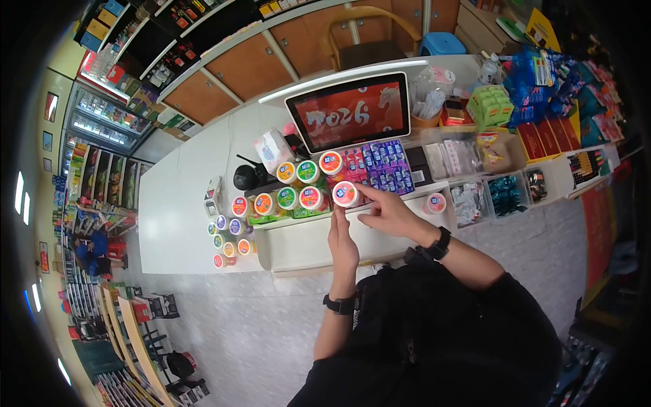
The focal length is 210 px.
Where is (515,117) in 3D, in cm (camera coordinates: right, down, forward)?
(58.5, -28.4, 43.0)

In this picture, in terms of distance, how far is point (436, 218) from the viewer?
0.570 metres

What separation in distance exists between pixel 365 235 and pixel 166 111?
7.145 feet

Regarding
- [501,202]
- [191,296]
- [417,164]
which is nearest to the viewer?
[417,164]

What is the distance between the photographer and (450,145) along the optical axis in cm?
56.6

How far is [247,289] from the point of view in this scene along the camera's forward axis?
1623 millimetres

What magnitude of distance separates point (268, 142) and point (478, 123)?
0.631m

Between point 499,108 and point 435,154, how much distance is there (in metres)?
0.263

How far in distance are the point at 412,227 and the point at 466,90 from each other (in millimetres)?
668

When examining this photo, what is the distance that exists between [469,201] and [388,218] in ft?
1.500

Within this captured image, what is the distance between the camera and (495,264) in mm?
293

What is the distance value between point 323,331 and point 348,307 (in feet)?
0.240

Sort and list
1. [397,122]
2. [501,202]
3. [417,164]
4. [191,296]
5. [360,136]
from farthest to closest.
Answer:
1. [191,296]
2. [501,202]
3. [417,164]
4. [360,136]
5. [397,122]

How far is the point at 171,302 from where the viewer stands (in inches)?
73.94

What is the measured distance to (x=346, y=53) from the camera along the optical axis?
1335 mm

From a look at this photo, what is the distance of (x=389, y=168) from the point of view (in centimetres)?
53.5

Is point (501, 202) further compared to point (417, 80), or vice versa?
point (501, 202)

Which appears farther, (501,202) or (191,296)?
(191,296)

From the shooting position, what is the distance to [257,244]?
68.5 cm

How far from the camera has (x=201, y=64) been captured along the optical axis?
1115 mm

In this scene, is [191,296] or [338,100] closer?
[338,100]

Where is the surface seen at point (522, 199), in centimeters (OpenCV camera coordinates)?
(74.4, -2.5, 56.5)

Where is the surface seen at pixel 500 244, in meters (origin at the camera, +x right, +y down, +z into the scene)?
(1.320, 0.311, 1.235)
